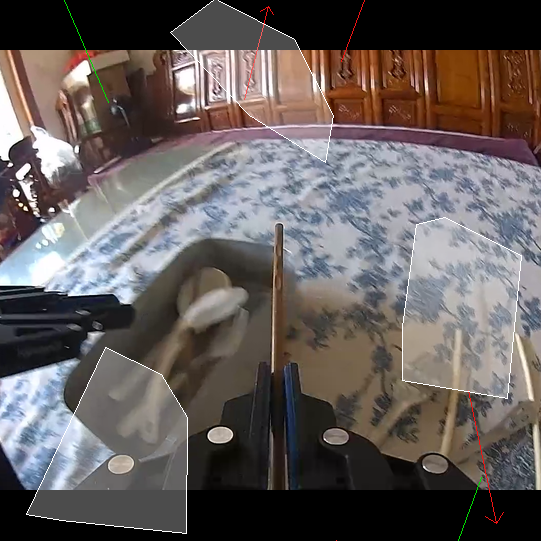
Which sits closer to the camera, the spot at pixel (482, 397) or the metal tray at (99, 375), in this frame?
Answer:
spot at pixel (482, 397)
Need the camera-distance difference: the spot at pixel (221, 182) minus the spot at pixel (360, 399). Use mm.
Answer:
380
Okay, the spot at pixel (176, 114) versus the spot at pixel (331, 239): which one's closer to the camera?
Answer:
spot at pixel (331, 239)
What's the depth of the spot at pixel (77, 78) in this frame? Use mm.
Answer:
1470
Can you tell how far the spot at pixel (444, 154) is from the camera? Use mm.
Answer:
536
